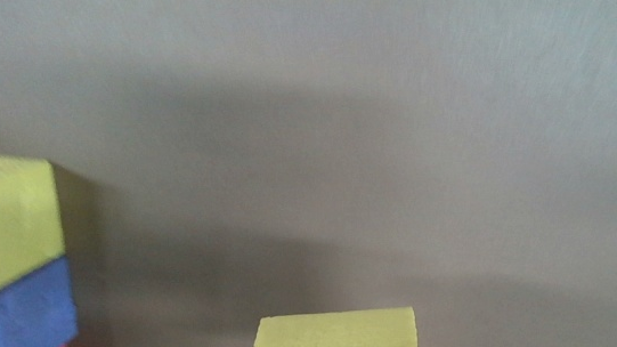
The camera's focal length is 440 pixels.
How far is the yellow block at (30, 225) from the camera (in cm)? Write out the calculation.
Actual size ≈ 6.7 cm
Edges: (30, 160), (30, 271)
Size in pixels = 271 − 160 = 111 px
Distance from the camera = focal length × actual size ÷ size in pixels = 440 × 6.7 ÷ 111 = 26.6 cm
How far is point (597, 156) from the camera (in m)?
0.25
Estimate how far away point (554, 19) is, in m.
0.23
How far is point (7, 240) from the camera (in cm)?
24.6
